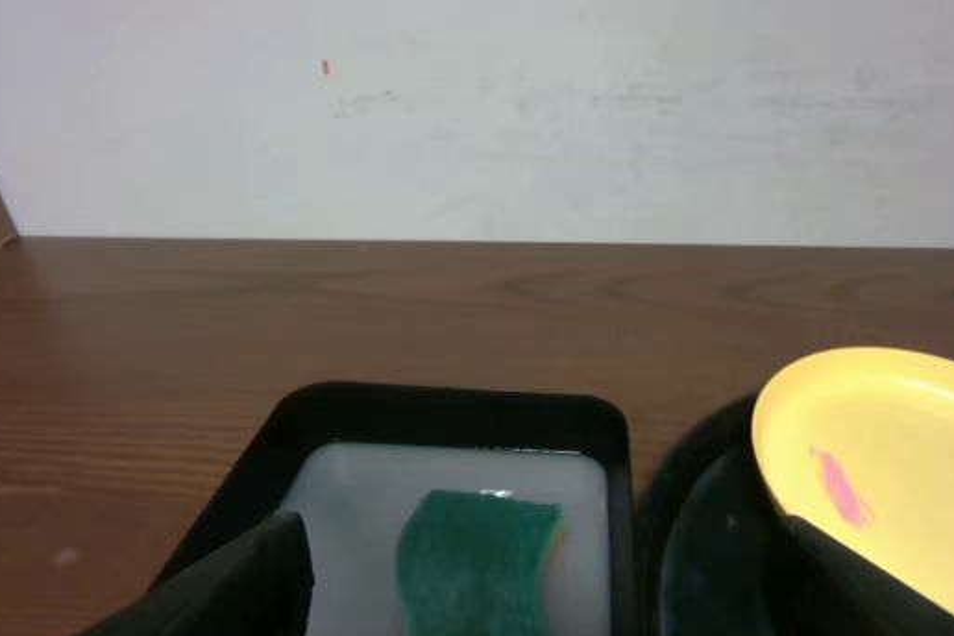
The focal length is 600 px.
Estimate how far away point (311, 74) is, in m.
0.532
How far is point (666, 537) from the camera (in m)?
0.294
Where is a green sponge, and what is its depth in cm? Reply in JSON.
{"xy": [479, 537], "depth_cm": 25.8}
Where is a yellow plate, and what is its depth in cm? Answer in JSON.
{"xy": [917, 455], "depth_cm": 33.1}
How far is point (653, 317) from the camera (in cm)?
48.5
